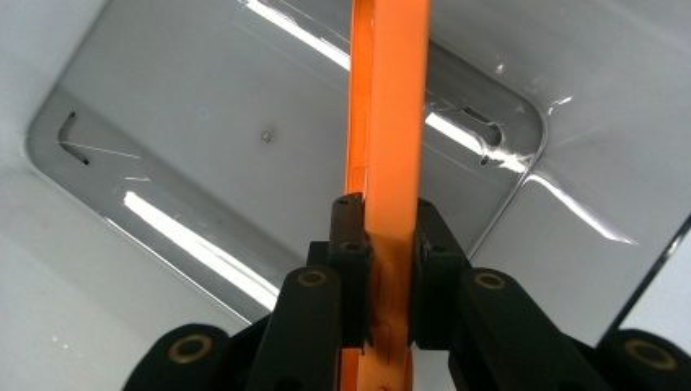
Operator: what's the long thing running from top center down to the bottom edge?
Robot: An orange bar-like piece
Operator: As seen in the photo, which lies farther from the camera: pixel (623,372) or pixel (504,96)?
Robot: pixel (504,96)
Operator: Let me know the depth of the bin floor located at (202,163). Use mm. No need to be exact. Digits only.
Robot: 177
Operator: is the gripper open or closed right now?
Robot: It's closed around an orange object.
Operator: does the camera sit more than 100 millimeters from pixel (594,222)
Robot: Yes
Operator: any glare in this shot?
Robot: Yes, bright streaks of reflected light
